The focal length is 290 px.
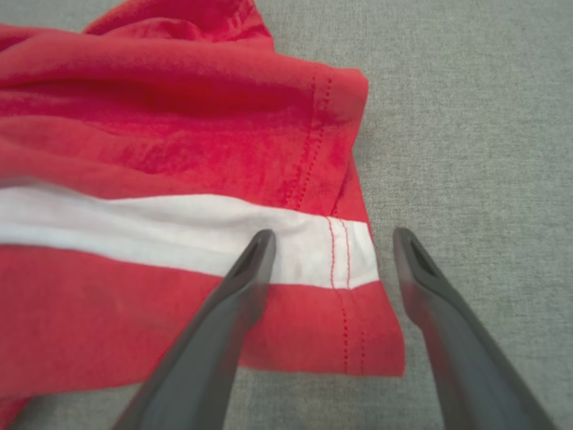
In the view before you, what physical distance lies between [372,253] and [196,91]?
0.084m

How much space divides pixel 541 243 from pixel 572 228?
1.5cm

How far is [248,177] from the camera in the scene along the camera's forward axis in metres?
0.111

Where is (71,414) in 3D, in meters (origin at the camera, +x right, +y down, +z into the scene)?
(-0.077, 0.071, 0.111)

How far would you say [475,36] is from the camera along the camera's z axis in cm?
14.2

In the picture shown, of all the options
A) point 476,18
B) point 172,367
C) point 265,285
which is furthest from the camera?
point 476,18

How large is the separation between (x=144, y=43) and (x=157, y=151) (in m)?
0.035

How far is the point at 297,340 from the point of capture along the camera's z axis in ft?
0.290

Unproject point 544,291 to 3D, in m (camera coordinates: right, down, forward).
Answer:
(0.094, 0.028, 0.095)

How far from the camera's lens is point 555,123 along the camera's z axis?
117mm

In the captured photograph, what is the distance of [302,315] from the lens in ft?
0.298

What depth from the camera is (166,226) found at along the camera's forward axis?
0.337ft

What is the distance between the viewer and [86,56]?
3.95 inches

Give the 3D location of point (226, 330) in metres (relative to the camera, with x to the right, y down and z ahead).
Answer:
(-0.014, 0.027, 0.071)

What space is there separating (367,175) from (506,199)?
5.7 cm

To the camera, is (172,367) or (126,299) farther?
(126,299)

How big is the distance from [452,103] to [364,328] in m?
0.109

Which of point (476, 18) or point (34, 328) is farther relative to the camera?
point (476, 18)

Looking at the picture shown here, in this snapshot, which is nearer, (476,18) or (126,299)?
(126,299)

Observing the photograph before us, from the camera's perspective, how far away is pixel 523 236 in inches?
4.03

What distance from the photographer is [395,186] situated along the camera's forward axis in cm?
11.7

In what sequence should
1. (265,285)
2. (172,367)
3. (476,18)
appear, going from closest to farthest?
(172,367) < (265,285) < (476,18)

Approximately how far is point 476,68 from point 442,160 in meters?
0.059
